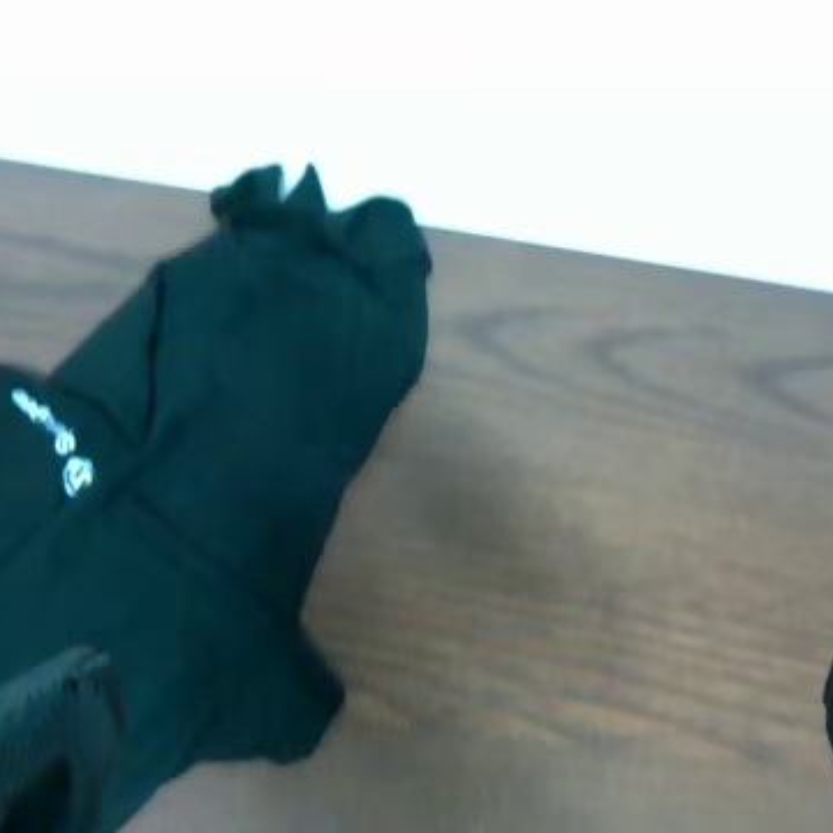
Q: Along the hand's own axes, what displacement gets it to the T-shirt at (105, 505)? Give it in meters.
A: The gripper should go 0.184 m left, 0.130 m down and 0.242 m forward.
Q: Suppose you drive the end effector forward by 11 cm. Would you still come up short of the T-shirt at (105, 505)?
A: yep
